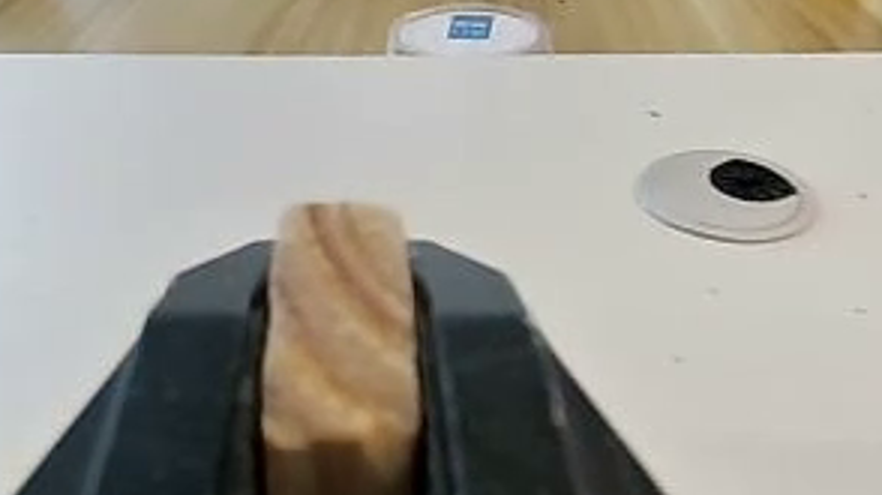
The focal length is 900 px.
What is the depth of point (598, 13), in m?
0.459
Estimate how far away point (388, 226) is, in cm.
8.9
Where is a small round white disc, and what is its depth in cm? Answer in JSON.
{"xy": [727, 196], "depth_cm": 28.3}
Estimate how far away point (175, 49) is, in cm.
44.9
